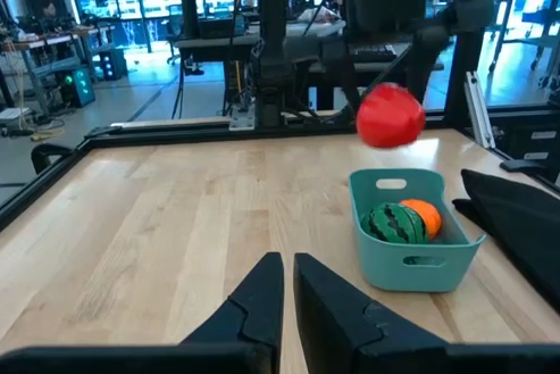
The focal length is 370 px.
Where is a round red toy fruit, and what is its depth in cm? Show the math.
Pixel: (391, 115)
Edge pixels: (366, 143), (412, 96)
Span in the image = √((412 - 366)² + (143 - 96)²) = 66 px
True span ≈ 5.6 cm
Depth = focal length · true span / span in the image = 370 · 5.6 / 66 = 31.4 cm
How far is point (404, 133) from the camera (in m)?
0.32
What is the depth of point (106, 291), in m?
0.36
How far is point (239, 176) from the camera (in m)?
0.58
